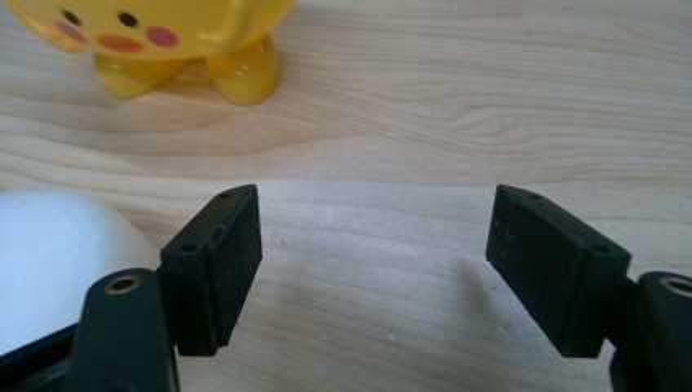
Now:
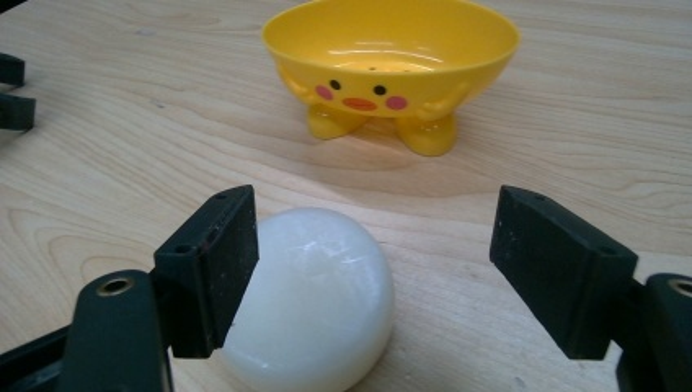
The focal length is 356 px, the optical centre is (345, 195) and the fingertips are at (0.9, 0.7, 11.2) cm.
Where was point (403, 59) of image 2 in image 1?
out of view
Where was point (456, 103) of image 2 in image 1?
[241, 31]
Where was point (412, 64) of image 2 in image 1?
out of view
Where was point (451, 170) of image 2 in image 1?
[270, 119]
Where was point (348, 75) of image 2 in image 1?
[76, 1]
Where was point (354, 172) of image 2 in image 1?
[156, 134]
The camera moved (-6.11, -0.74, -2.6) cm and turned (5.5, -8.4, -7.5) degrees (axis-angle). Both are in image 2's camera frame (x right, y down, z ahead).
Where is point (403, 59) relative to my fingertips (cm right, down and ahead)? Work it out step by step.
Match in image 1: out of view, so can't triangulate
Estimated depth ≈ 21.1 cm
Right of the camera = (x − centre x) × depth ÷ focal length = (403 − 345) × 21.1 ÷ 356 = 3.4 cm
Down from the camera = (y − centre y) × depth ÷ focal length = (59 − 195) × 21.1 ÷ 356 = -8.1 cm
Offset = (right, down, depth) − fingertips = (3.4, -8.1, 21.1) − (0.9, 0.7, 11.2) = (2.5, -8.8, 9.9) cm
Between the fingers? no
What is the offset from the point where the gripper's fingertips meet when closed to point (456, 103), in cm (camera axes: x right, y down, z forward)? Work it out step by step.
Match in image 1: (241, 31)
Lens distortion: small
Without the rotation = (241, 31) rotated by (-5.5, 8.4, 7.5) degrees = (317, 66)
Disparity in x = 317 − 456 = -139 px
Pixels from centre = 317 − 345 = -28 px
Depth = (focal length × move right − pixels from centre × move ahead) ÷ disparity = (356 × (-6.11) − (-28) × (-2.6)) ÷ (-139) = (-2175.16 − 72.8) ÷ (-139) = -2247.96 ÷ (-139) = 16.2 cm
Right of the camera = (x − centre x) × depth ÷ focal length = (456 − 345) × 16.2 ÷ 356 = 5.1 cm
Down from the camera = (y − centre y) × depth ÷ focal length = (103 − 195) × 16.2 ÷ 356 = -4.2 cm
Offset = (right, down, depth) − fingertips = (5.1, -4.2, 16.2) − (0.9, 0.7, 11.2) = (4.2, -4.9, 5.0) cm
Between the fingers? no
